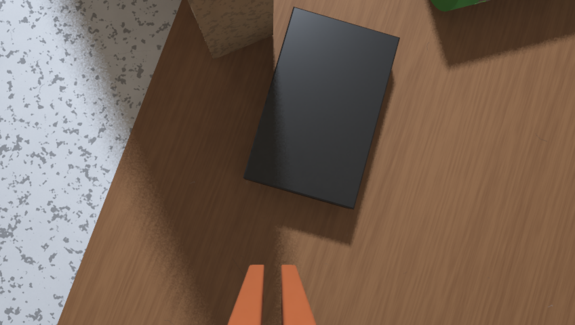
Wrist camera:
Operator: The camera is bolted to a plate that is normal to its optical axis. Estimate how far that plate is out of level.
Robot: 5 deg.
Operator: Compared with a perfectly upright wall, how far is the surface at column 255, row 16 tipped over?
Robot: 0 deg.
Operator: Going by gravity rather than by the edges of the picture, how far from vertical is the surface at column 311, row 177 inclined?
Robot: 90 deg.
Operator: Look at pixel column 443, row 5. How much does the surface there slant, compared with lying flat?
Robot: 90 deg.
